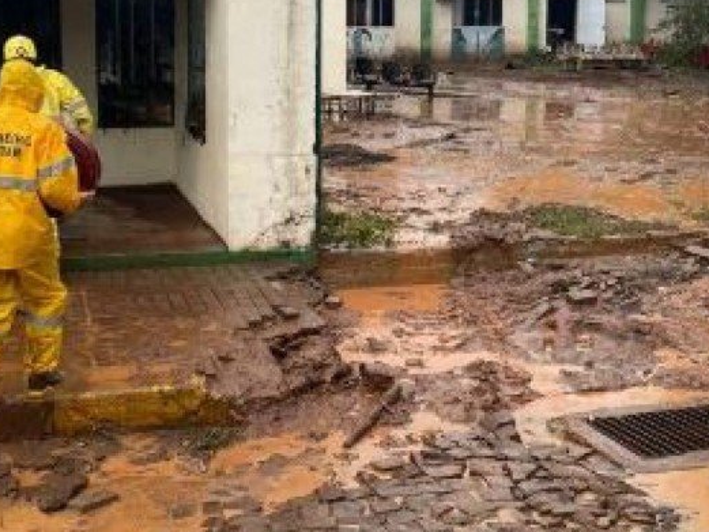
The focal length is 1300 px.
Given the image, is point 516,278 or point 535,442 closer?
point 535,442

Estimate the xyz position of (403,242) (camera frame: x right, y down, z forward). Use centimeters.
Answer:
(42, -20, 1116)

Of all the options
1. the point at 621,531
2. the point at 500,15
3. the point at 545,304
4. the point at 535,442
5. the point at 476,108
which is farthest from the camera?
the point at 500,15

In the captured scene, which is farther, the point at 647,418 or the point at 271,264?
the point at 271,264

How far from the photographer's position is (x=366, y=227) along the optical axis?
11.6 metres

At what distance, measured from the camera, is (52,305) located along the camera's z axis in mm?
7099

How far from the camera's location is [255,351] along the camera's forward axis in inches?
317

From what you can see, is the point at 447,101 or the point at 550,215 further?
the point at 447,101

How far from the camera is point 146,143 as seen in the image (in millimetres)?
13199

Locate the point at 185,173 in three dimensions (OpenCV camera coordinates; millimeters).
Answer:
(-1642, -900, 12582)

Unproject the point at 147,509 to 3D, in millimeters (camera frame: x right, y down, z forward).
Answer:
(-983, 1157, 6164)

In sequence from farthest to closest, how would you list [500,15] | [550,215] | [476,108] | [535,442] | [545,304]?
[500,15]
[476,108]
[550,215]
[545,304]
[535,442]

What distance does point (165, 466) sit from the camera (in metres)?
6.74

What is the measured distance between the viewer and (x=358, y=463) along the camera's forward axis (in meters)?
6.74

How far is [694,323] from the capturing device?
953 centimetres

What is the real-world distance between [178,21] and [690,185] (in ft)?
20.8

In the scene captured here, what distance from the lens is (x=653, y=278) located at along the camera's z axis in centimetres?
1064

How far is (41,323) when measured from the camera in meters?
7.10

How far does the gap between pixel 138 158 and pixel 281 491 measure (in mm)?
7411

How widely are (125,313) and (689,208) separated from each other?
22.1ft

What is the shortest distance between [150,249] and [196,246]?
375mm

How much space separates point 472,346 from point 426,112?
1661 cm

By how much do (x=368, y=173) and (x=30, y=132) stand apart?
950cm
